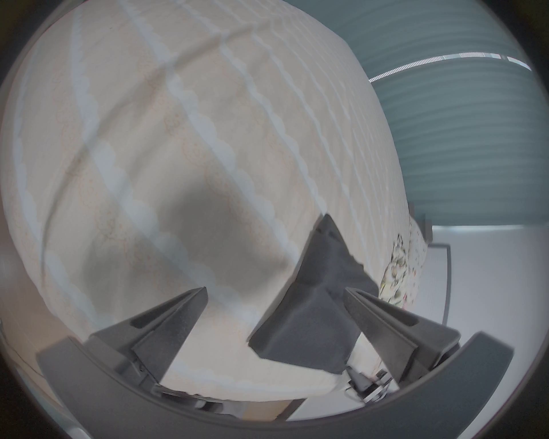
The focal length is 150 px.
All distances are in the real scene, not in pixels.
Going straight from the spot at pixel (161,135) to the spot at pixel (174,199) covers 49 mm.
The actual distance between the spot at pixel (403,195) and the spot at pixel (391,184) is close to 501 mm.
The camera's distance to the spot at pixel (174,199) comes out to 89 mm.
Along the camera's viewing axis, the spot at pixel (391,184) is 531 mm out.
